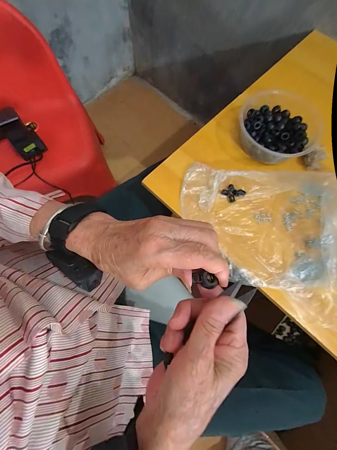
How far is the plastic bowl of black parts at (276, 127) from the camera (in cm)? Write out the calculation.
Edges: (239, 127), (322, 127)
Real span ≈ 15.9 cm
Span in pixels = 322 − 239 = 83 px
Focal length ≈ 210 px
Depth = focal length × real span / span in pixels = 210 × 15.9 / 83 = 40.2 cm
